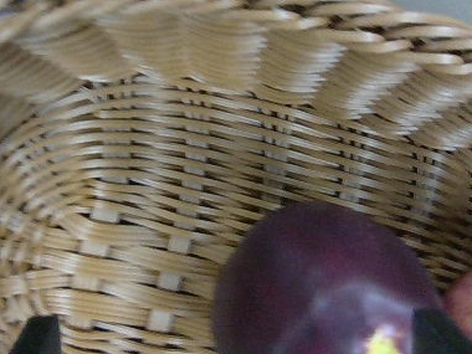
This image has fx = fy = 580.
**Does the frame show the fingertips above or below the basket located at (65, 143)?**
Below

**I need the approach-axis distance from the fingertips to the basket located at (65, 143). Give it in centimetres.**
6.8 cm

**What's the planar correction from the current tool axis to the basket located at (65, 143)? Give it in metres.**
Left 0.060 m, up 0.041 m

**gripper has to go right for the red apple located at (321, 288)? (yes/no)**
Yes

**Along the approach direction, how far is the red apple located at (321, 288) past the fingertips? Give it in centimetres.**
1.3 cm

